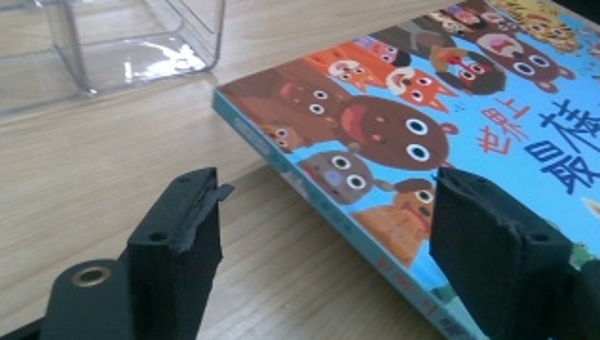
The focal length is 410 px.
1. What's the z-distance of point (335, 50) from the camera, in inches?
7.9 in
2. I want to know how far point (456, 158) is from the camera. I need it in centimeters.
16.4 cm
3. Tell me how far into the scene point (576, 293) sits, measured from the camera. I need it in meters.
0.065 m
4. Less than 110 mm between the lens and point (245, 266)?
no
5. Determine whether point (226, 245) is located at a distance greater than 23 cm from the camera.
no
